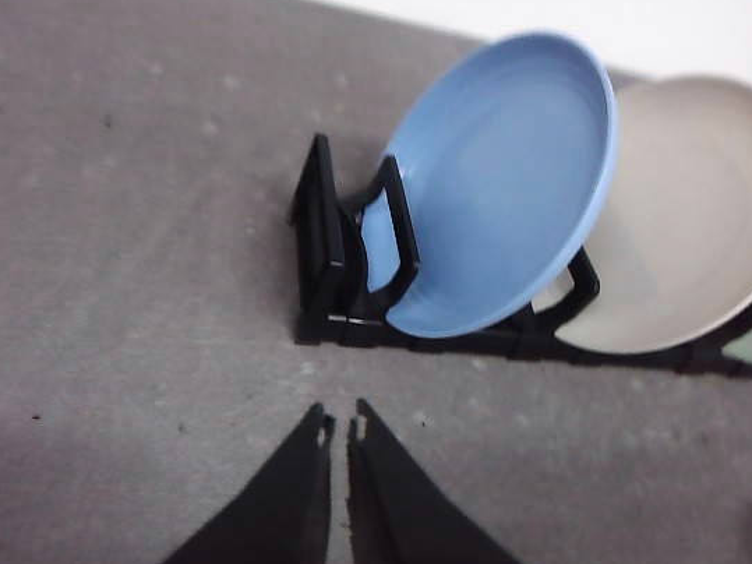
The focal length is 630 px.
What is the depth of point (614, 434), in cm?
43.5
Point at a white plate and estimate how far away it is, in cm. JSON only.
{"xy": [677, 246], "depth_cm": 42.7}
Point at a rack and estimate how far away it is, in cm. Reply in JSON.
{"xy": [342, 313], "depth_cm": 40.8}
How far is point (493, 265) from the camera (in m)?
0.38
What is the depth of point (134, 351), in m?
0.37
